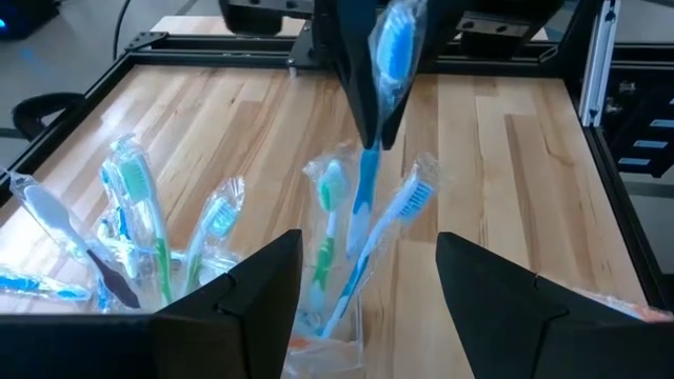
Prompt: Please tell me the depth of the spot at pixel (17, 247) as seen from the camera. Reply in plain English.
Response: The depth is 39.5 cm.

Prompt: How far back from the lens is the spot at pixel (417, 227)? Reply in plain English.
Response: Close to 37.2 cm.

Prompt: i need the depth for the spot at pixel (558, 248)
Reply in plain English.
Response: It's about 34.3 cm away.

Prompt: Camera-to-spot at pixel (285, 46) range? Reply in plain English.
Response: That's 59.7 cm.

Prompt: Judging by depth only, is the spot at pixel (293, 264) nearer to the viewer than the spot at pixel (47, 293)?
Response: Yes.

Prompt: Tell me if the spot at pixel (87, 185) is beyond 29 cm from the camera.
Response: Yes.

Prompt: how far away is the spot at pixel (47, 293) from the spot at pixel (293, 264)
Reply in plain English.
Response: Approximately 40.2 cm.

